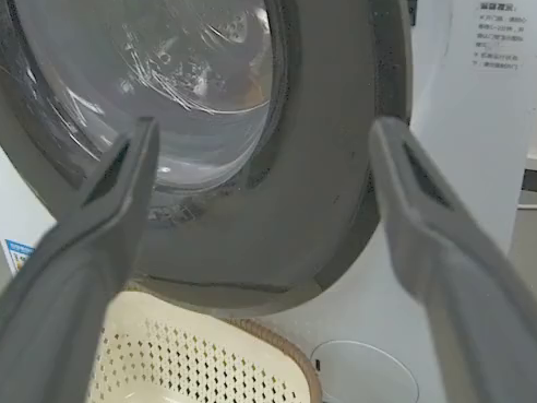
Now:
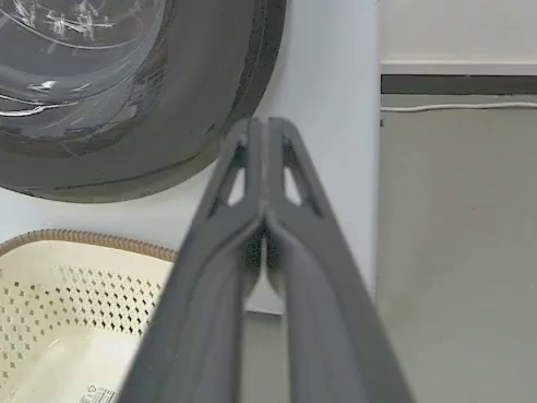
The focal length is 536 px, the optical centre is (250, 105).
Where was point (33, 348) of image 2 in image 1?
[106, 399]
